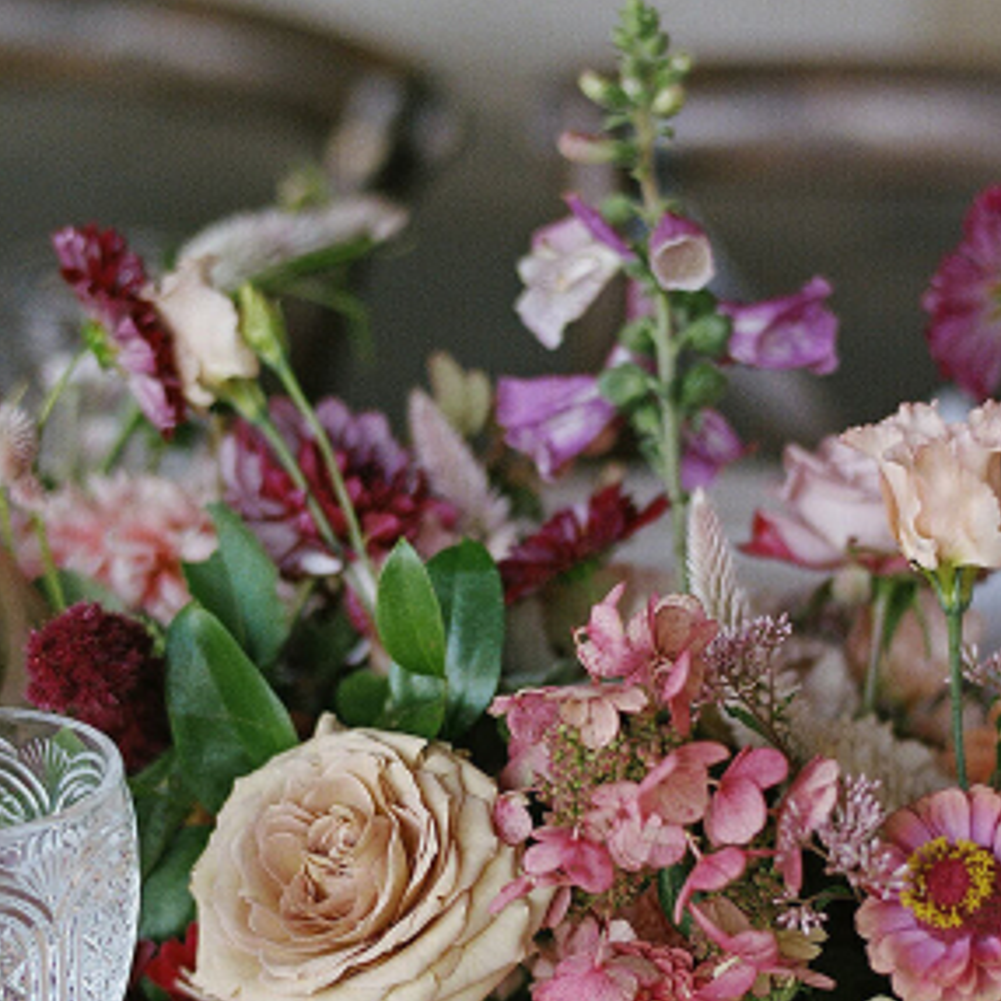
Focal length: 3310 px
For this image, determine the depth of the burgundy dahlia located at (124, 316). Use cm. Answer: Roughly 95.3 centimetres
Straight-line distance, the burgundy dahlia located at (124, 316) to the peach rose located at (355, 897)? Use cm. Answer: Roughly 19.9 centimetres
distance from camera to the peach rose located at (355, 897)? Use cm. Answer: Roughly 86.4 centimetres
